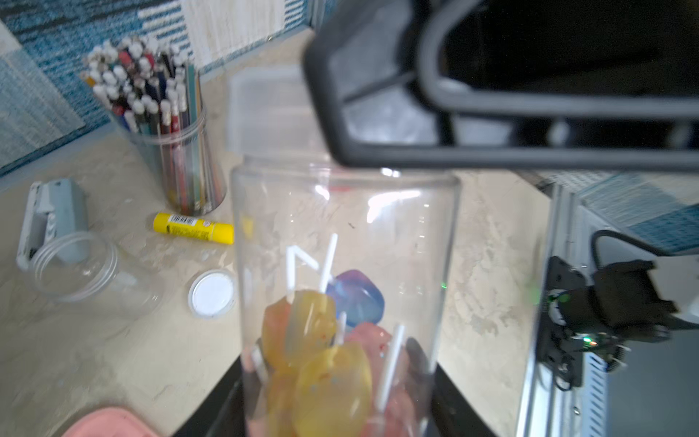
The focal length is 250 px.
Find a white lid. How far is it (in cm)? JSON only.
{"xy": [212, 292], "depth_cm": 30.4}
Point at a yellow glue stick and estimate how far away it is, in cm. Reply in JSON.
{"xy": [168, 223], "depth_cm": 30.8}
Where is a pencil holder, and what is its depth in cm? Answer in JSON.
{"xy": [180, 160], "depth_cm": 25.1}
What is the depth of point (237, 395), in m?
0.069
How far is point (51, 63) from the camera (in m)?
0.312
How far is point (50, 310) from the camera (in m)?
0.263
